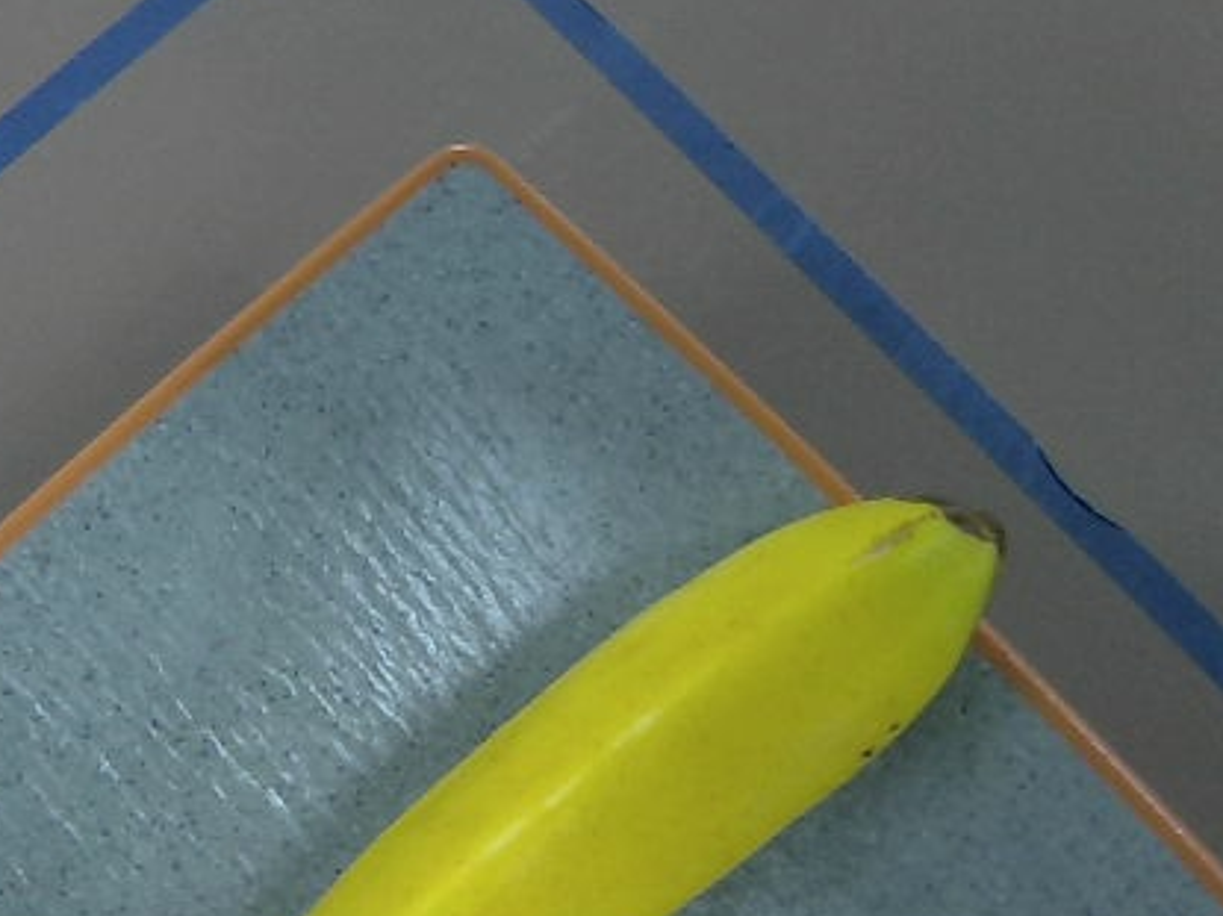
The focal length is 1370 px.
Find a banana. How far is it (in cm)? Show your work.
Position in the image: (758, 684)
Opposite edges: (512, 720), (677, 908)
Size in the image = sqrt((677 - 512)^2 + (908 - 720)^2) = 250 px
Real size ≈ 3.9 cm
Depth = focal length * real size / size in the image = 1370 * 3.9 / 250 = 21.4 cm
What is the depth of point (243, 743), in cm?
22.9
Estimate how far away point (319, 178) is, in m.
0.307
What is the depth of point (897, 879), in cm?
22.8
